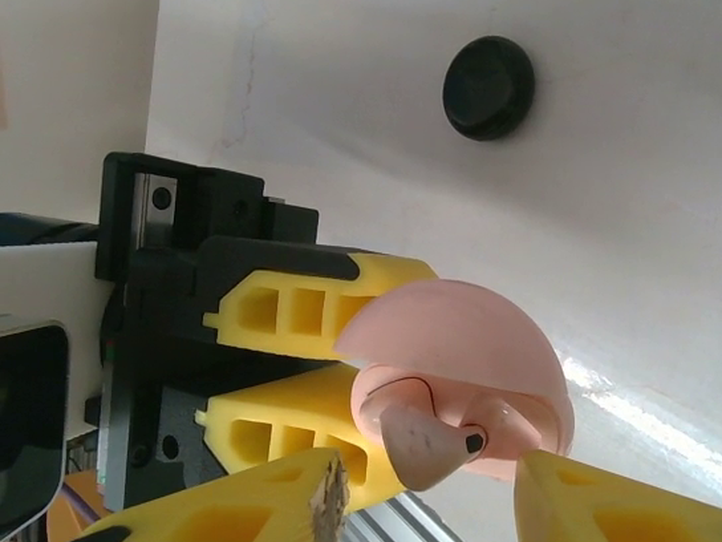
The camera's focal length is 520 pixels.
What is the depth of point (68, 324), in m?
0.132
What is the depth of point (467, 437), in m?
0.100
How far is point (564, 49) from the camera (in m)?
0.240
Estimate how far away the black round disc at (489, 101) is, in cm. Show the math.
True span ~ 4.8 cm
Endpoints: (489, 36), (489, 140)
Apparent span = 140 - 36 = 104 px
Depth = focal length * true span / apparent span = 520 * 4.8 / 104 = 24.0 cm
